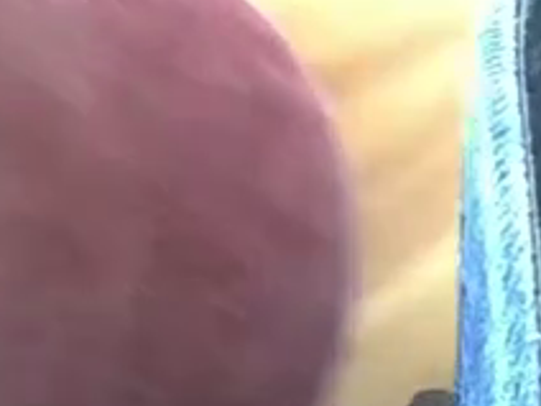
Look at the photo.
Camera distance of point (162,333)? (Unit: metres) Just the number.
0.168
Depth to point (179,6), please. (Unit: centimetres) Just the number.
17.2
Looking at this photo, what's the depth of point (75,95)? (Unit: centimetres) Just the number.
16.1
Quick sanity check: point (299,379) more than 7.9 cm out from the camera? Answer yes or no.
yes
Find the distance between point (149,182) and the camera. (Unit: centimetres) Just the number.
16.8
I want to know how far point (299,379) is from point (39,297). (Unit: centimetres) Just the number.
6.0
